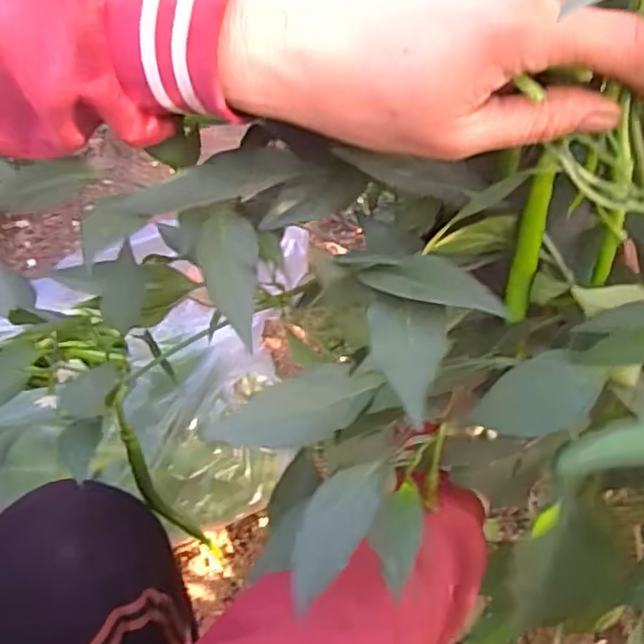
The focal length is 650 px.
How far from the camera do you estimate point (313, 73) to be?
23.1cm

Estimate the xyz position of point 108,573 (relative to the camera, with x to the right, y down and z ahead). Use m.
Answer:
(-0.124, 0.146, 0.379)

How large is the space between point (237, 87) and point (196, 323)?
430mm

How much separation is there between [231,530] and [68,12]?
75.5cm

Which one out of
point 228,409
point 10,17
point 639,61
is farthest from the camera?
point 228,409

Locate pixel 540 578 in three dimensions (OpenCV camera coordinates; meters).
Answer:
(0.112, 0.131, 0.332)

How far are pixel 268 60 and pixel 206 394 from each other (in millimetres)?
463

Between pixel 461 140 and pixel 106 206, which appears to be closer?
pixel 461 140

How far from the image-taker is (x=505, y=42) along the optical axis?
0.21 meters

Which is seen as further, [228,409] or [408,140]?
[228,409]

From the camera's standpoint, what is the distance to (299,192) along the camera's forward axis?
0.31 m

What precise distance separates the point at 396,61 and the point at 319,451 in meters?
0.18

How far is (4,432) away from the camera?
1.138 ft

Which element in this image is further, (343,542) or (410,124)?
(343,542)

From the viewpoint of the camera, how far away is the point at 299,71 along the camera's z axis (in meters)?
0.23

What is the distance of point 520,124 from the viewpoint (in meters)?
0.24

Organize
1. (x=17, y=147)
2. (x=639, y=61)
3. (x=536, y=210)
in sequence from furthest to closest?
(x=17, y=147) → (x=536, y=210) → (x=639, y=61)

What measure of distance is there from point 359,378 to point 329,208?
0.277ft

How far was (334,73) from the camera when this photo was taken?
229mm

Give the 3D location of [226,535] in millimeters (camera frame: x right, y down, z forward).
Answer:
(-128, 286, 870)

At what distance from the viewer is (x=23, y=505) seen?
409mm

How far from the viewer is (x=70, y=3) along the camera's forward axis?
0.756 ft

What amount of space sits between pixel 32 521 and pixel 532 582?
0.952 ft
